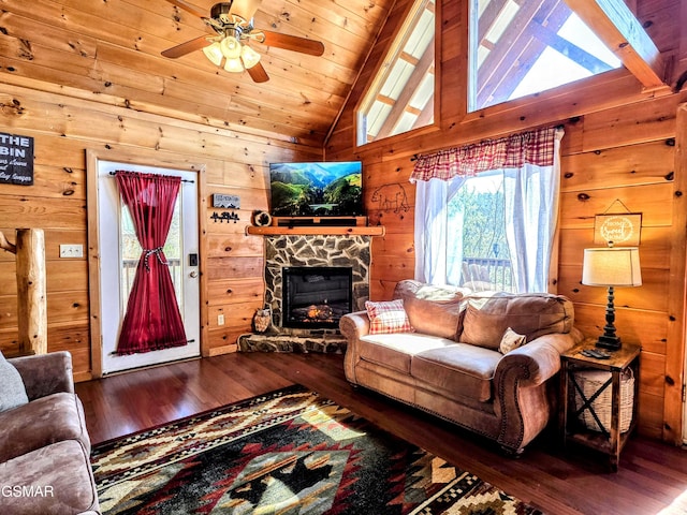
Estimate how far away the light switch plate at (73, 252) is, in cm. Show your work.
Opposite edges: (59, 251), (83, 251)
Real span: about 22.4 cm
Apparent span = 83 - 59 = 24 px
Focal length: about 370 px
Distance from the camera = focal length * real span / apparent span = 370 * 22.4 / 24 = 345.3 cm
